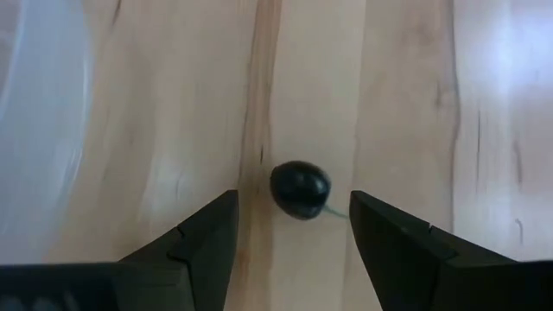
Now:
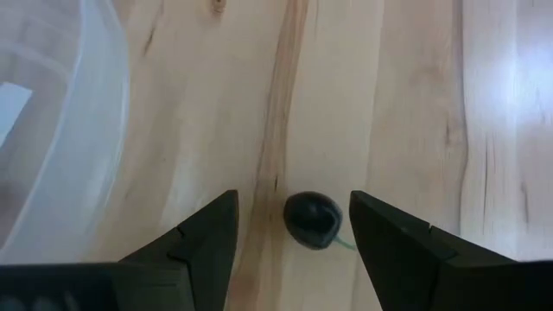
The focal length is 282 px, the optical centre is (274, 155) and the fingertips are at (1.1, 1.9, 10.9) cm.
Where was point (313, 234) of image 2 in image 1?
[301, 204]
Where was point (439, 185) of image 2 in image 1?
[430, 148]
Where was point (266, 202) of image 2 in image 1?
[252, 175]
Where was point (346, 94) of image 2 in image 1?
[331, 58]
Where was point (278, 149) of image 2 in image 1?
[262, 122]
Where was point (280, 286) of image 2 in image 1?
[270, 260]
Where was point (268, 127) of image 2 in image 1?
[250, 97]
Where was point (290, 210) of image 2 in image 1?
[277, 181]
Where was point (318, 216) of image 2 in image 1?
[306, 185]
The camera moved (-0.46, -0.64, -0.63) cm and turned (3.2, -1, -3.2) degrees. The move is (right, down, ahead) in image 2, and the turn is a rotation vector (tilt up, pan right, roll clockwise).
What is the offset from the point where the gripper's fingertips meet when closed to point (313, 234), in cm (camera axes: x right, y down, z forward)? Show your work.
Same point in image 1: (301, 204)
Lens distortion: small
Without the rotation = (301, 204) rotated by (-3.2, 1, 3.2) degrees = (303, 222)
Parallax in y = 222 - 234 = -12 px
Pixels from centre = 222 - 155 = 67 px
Depth = (focal length * move down - pixels from centre * move ahead) / parallax = (282 * (-0.64) - 67 * (-0.63)) / (-12) = (-180.48 - (-42.21)) / (-12) = -138.27 / (-12) = 11.5 cm
Right of the camera = (x - centre x) * depth / focal length = (313 - 274) * 11.5 / 282 = 1.6 cm
Down from the camera = (y - centre y) * depth / focal length = (234 - 155) * 11.5 / 282 = 3.2 cm
From the fingertips = (right, down, depth) - fingertips = (1.6, 3.2, 11.5) - (1.1, 1.9, 10.9) = (0.5, 1.3, 0.6) cm
Is that point where the fingertips would close? maybe
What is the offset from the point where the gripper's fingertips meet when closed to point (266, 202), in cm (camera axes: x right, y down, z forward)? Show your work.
Same point in image 1: (252, 175)
Lens distortion: small
Without the rotation = (252, 175) rotated by (-3.2, 1, 3.2) degrees = (255, 190)
Parallax in y = 190 - 202 = -12 px
Pixels from centre = 190 - 155 = 35 px
Depth = (focal length * move down - pixels from centre * move ahead) / parallax = (282 * (-0.64) - 35 * (-0.63)) / (-12) = (-180.48 - (-22.05)) / (-12) = -158.43 / (-12) = 13.2 cm
Right of the camera = (x - centre x) * depth / focal length = (266 - 274) * 13.2 / 282 = -0.4 cm
Down from the camera = (y - centre y) * depth / focal length = (202 - 155) * 13.2 / 282 = 2.2 cm
From the fingertips = (right, down, depth) - fingertips = (-0.4, 2.2, 13.2) - (1.1, 1.9, 10.9) = (-1.5, 0.3, 2.3) cm
Is that point where the fingertips would close? no
